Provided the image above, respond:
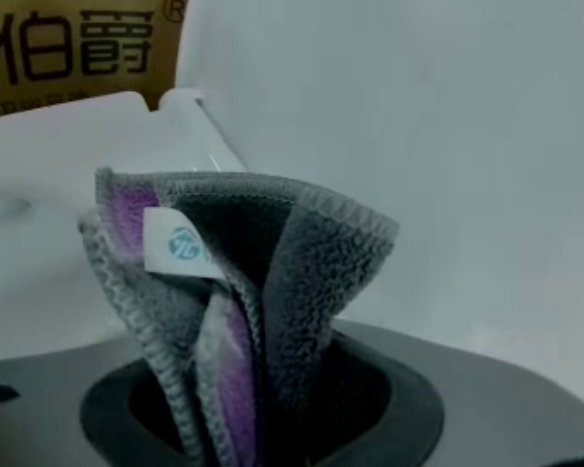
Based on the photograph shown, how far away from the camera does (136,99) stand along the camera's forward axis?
0.17m

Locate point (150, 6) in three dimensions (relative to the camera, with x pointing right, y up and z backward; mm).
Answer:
(-145, 232, -182)

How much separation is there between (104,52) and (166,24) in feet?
0.25

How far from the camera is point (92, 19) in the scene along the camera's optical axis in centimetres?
15.9

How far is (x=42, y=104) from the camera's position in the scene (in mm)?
189

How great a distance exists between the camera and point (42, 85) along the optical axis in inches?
6.87

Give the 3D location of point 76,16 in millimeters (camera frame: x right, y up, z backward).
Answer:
(-208, 202, -146)

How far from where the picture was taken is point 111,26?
17.6 cm

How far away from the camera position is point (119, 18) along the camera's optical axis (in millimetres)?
174

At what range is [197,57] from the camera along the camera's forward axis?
0.16 m

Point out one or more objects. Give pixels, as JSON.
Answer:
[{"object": "cloth", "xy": [236, 307]}]

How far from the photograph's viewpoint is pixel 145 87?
0.849 feet
